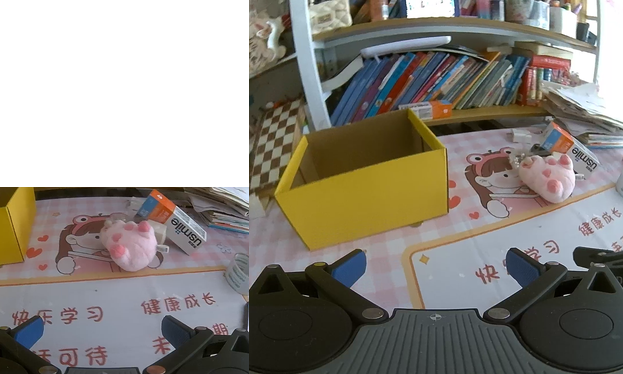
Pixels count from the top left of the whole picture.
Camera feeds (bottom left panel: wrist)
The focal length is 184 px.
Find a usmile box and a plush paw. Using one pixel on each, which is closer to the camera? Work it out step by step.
Usmile box: pixel (179, 225), depth ≈ 32.9 cm
Plush paw: pixel (130, 245), depth ≈ 28.0 cm
Compare the depths: 28.0 < 32.9
Closer to the camera: plush paw
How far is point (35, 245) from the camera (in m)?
0.371
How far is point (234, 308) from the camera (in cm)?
26.5
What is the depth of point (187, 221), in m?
0.326
